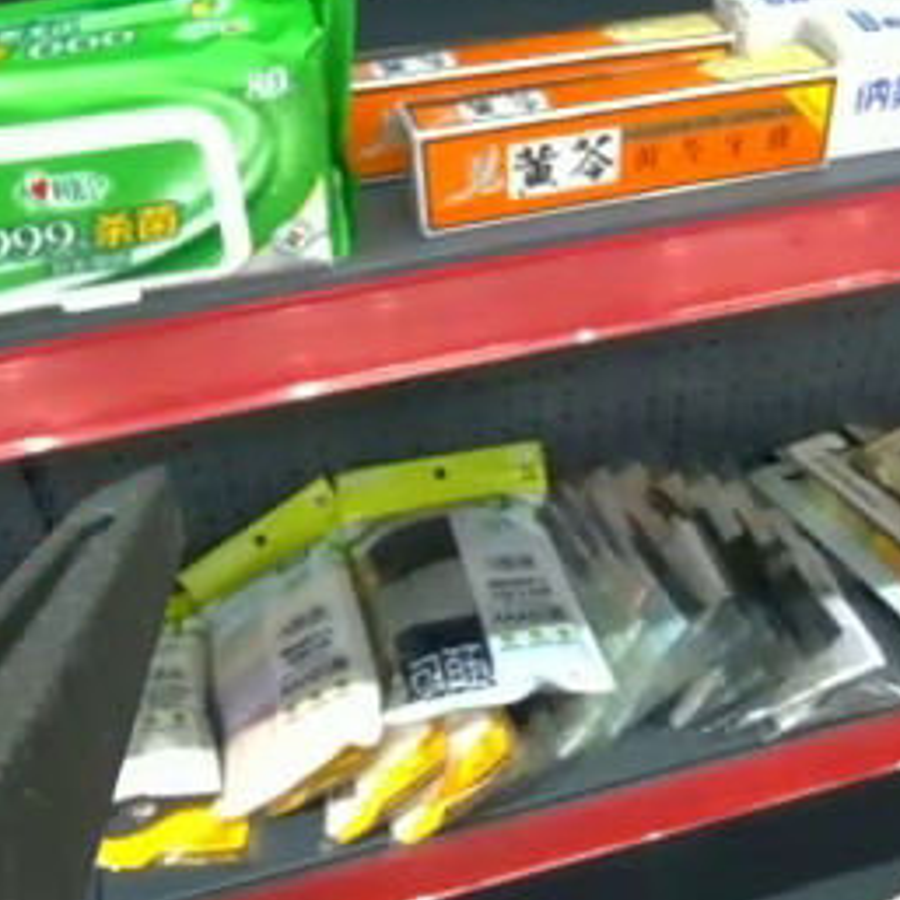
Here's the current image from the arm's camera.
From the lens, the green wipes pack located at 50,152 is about thirty-eight centimetres away.
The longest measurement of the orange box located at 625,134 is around eighteen centimetres.
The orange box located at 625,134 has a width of five centimetres.
